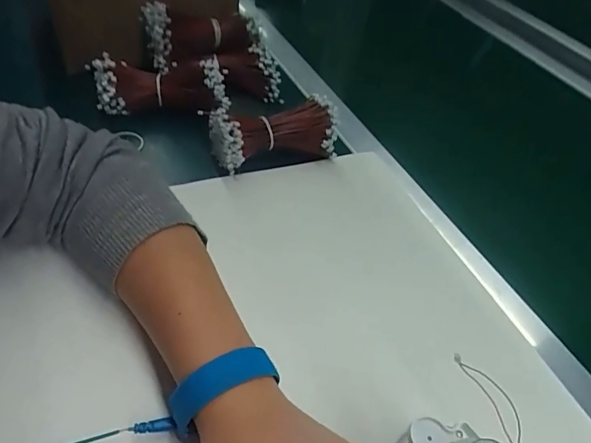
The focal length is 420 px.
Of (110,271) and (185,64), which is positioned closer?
(110,271)

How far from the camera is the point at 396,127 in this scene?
2.107ft

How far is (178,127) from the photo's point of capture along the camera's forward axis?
42.5 centimetres

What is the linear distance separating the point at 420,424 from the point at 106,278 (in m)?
0.209

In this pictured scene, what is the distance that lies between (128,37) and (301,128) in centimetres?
21.7

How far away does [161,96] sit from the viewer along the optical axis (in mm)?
430

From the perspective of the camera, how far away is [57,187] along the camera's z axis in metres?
0.268

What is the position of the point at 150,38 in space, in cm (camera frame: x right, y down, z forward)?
(-15.0, -19.1, 43.6)

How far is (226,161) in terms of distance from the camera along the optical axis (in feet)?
1.277

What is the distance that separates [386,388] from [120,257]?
0.293 metres

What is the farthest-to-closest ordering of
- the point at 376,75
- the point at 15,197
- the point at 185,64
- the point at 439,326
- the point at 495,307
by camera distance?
the point at 376,75, the point at 185,64, the point at 439,326, the point at 495,307, the point at 15,197

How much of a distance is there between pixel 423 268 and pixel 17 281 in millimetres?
321

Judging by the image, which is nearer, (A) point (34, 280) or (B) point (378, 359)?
(A) point (34, 280)

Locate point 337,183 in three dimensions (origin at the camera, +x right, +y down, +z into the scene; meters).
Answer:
(0.041, -0.037, 0.406)

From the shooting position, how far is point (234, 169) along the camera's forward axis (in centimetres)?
39.7

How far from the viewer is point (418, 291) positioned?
15.41 inches

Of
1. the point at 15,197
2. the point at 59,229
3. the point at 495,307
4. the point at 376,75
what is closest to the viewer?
the point at 15,197

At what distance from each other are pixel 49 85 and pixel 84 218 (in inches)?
10.47

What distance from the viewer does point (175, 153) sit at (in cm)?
41.4

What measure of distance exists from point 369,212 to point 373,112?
0.309 m

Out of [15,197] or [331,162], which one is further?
[331,162]

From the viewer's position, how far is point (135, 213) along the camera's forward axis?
0.271 m

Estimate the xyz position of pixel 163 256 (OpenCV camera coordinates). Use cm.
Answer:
(-8.2, 2.2, 26.0)
